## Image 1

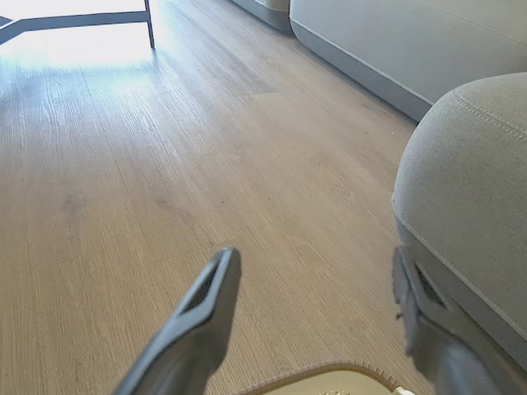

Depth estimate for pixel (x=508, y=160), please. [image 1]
43.2 cm
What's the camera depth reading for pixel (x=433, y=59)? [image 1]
97.7 cm
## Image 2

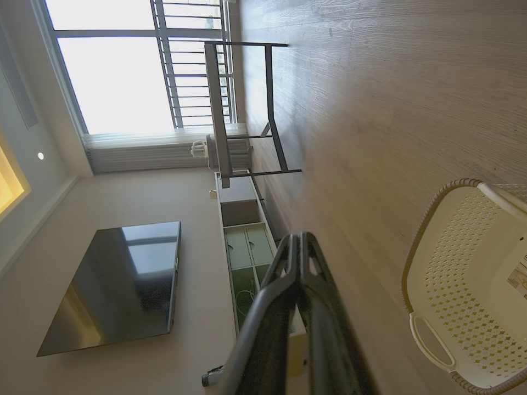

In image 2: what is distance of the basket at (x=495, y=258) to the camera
41.6 cm
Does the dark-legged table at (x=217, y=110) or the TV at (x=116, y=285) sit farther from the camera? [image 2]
the TV
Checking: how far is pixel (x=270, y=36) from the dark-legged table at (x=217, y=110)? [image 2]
100.4 cm
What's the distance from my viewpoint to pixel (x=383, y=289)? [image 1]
65.9 cm
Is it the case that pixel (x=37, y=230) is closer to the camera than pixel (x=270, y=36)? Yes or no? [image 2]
no
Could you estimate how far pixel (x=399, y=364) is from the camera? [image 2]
79.9 cm
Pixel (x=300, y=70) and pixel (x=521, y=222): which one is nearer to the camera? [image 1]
pixel (x=521, y=222)
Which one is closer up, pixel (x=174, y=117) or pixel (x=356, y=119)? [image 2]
pixel (x=356, y=119)
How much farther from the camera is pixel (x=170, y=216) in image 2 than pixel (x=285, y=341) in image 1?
227.4 cm
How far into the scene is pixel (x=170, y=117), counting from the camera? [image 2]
366.5 cm
